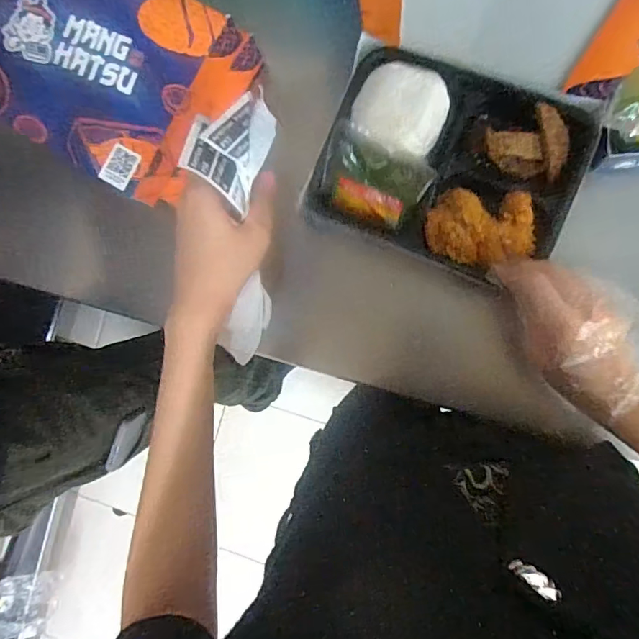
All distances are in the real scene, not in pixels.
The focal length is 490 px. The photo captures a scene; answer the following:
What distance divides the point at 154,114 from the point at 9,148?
0.723ft

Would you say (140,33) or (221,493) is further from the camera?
(221,493)

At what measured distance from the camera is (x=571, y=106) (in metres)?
0.409

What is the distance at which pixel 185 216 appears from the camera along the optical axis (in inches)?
12.91

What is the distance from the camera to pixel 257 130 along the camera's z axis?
1.038 ft

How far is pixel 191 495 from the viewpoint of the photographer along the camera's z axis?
32.3 centimetres

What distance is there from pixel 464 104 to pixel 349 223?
0.487 feet

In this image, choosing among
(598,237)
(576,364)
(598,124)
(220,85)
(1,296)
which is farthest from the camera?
(598,237)

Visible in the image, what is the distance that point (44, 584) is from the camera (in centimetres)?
119.9

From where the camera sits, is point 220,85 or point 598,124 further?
point 220,85

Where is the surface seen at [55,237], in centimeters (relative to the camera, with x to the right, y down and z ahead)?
(-31.5, -9.8, 58.9)

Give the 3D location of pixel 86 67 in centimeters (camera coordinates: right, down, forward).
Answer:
(-19.8, -21.4, 41.9)

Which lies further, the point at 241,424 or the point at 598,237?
the point at 241,424

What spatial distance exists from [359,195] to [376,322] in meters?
0.256

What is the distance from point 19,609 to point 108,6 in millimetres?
1298

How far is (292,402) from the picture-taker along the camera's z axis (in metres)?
1.375

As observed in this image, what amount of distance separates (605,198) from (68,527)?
1.374 metres

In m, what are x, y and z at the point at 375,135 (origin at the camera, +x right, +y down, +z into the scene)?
(0.049, -0.161, 0.431)

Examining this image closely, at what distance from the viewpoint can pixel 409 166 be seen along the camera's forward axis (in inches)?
17.23

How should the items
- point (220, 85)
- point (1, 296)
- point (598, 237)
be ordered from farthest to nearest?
point (598, 237)
point (1, 296)
point (220, 85)

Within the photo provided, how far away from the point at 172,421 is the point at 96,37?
33.4 centimetres

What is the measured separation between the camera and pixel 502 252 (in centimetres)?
42.8

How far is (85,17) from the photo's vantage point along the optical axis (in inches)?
16.42
